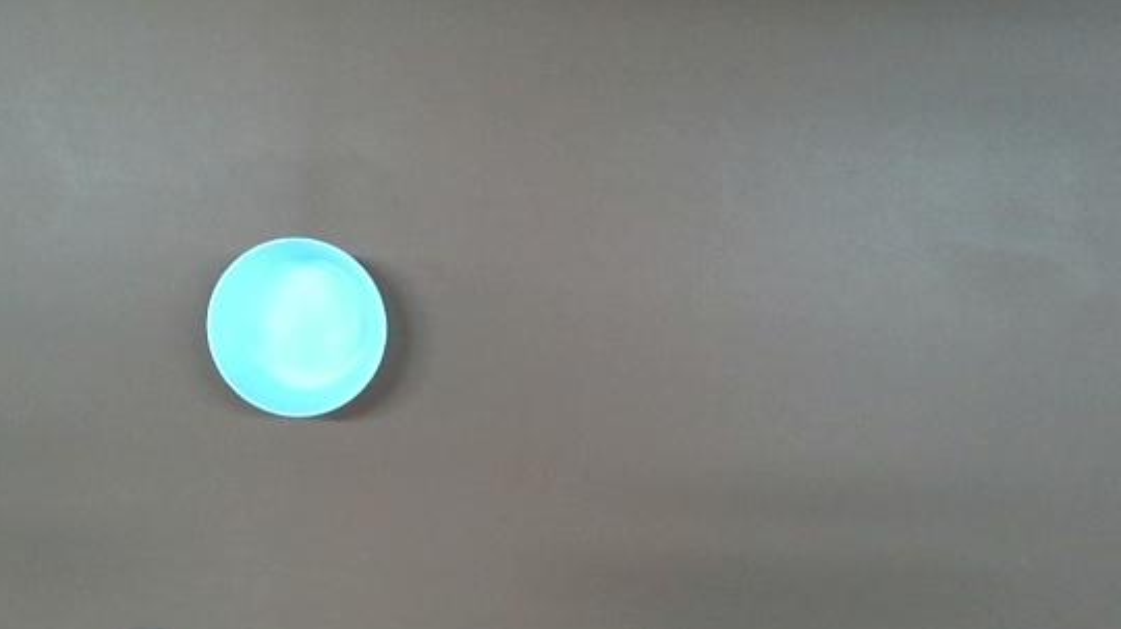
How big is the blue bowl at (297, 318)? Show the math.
True size ≈ 12.2 cm
Edge pixels: (297, 237), (297, 416)
Apparent size = 416 − 237 = 179 px
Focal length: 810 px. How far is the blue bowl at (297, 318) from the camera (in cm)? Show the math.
Distance = focal length × true size ÷ apparent size = 810 × 12.2 ÷ 179 = 55.2 cm
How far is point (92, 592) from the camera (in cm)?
59.7
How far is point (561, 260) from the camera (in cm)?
57.4
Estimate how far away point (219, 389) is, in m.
0.583
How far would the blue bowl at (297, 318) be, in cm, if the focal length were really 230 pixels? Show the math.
Distance = focal length × true size ÷ apparent size = 230 × 12.2 ÷ 179 = 15.7 cm
